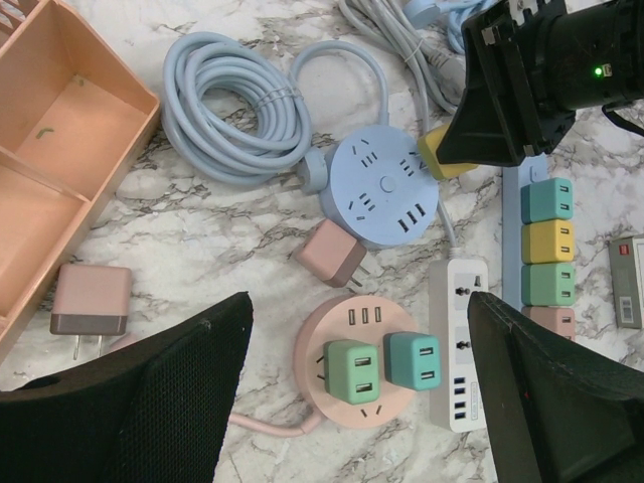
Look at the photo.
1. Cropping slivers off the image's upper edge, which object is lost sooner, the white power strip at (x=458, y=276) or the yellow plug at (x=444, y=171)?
The yellow plug
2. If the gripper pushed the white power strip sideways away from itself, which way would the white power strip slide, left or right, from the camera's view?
Right
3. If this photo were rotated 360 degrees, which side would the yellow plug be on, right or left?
Right
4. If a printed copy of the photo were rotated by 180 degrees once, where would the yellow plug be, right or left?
Left
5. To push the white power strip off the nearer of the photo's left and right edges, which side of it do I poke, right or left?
Left
